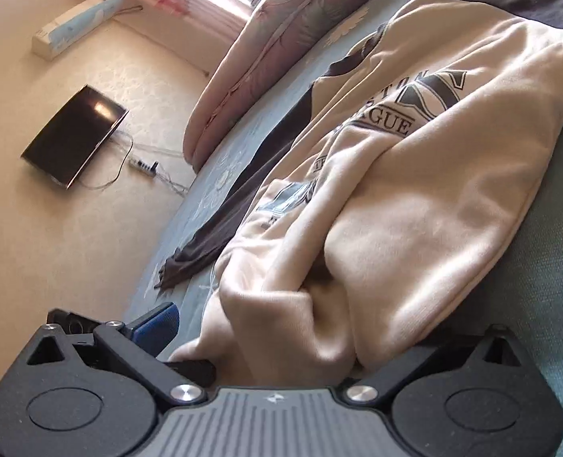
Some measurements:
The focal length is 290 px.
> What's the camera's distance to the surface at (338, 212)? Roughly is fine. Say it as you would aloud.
Fourteen centimetres
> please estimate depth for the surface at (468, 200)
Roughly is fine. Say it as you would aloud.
Ten centimetres
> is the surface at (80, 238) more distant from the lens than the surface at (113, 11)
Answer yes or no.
No
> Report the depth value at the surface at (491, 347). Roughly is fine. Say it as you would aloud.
Seven centimetres
